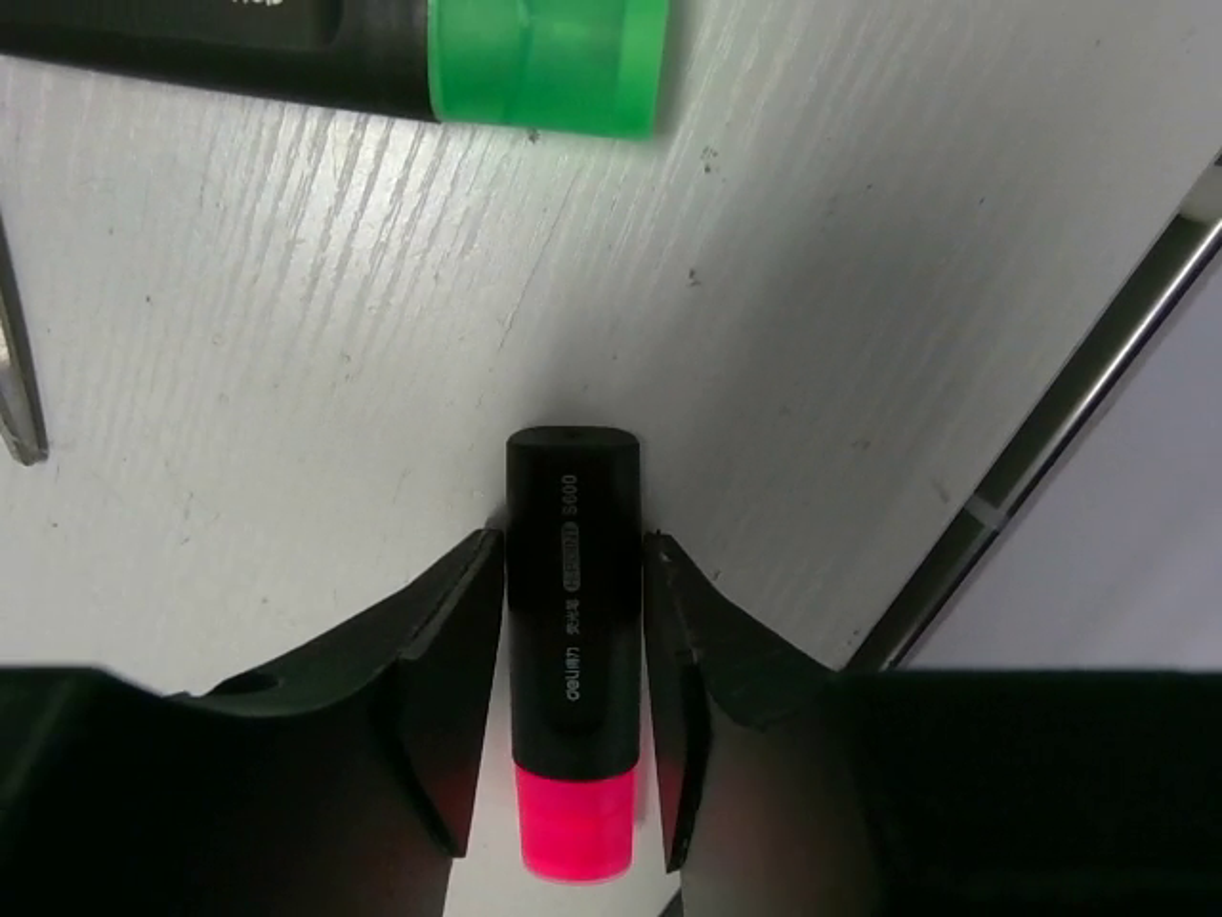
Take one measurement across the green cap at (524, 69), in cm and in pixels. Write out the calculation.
Real size ≈ 3.2 cm
Opposite edges: (430, 69), (659, 69)
Size in the image = 659 - 430 = 229 px
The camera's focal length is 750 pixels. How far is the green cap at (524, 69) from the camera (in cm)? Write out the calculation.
Depth = focal length · real size / size in the image = 750 · 3.2 / 229 = 10.5 cm
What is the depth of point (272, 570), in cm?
15.6
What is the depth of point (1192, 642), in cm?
15.5
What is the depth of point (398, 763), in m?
0.082
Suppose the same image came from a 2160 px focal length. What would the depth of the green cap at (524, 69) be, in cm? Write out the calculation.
Depth = focal length · real size / size in the image = 2160 · 3.2 / 229 = 30.2 cm
